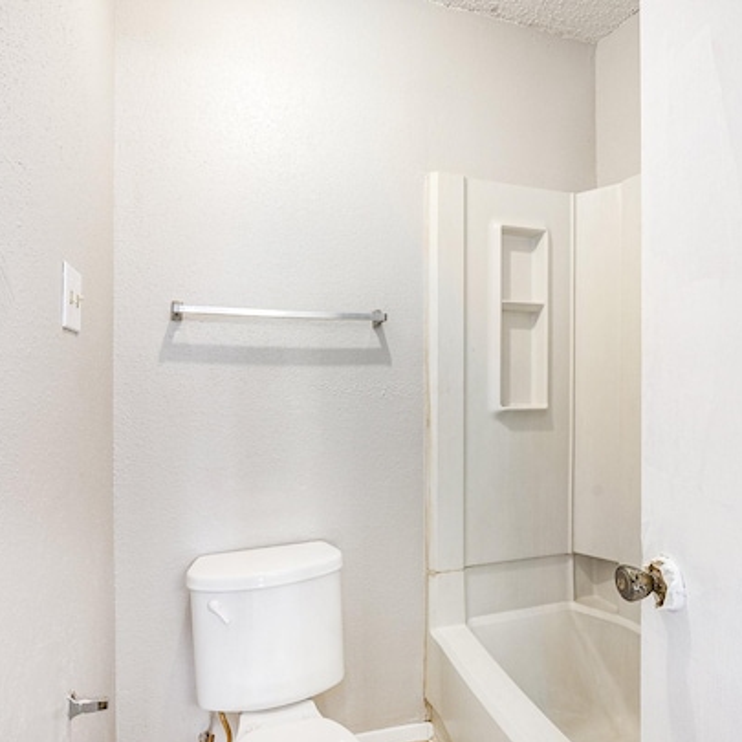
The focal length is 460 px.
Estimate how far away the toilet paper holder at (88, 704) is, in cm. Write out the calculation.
Edge pixels: (67, 705), (109, 705)
Physical size ≈ 7.0 cm
Size in pixels = 109 - 67 = 42 px
Distance from the camera = focal length * physical size / size in pixels = 460 * 7.0 / 42 = 76.7 cm
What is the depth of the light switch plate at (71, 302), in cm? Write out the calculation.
Edge pixels: (72, 265), (70, 332)
Physical size ≈ 12.0 cm
Size in pixels = sqrt((72 - 70)^2 + (332 - 265)^2) = 67 px
Distance from the camera = focal length * physical size / size in pixels = 460 * 12.0 / 67 = 82.4 cm
